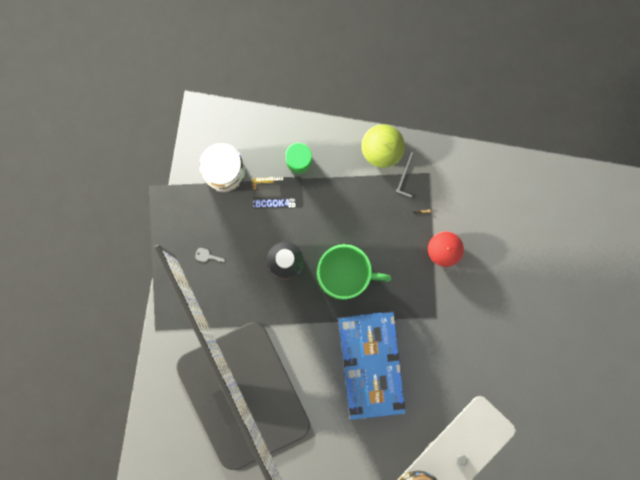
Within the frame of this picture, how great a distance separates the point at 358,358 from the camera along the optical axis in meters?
2.917

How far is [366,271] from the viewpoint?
298.6 centimetres

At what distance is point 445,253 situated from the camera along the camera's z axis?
115.64 inches

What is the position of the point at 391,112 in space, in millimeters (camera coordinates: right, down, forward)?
(157, -281, 3773)

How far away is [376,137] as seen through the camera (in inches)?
115.72

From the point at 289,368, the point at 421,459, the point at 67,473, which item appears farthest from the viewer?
the point at 67,473

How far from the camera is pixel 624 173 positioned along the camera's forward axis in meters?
3.006

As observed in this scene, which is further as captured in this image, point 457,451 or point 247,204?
point 247,204

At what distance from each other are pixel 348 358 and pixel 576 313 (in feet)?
1.354

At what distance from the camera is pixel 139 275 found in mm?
3747

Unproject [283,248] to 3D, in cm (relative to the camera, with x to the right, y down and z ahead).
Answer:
(-6.1, 1.4, 285.8)

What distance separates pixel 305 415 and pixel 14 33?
1.286m

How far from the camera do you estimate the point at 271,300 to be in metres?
2.985

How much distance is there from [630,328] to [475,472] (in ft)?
1.362

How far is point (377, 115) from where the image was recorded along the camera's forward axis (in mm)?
3773

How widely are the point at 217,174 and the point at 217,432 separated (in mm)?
452

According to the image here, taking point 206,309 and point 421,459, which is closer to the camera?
point 421,459
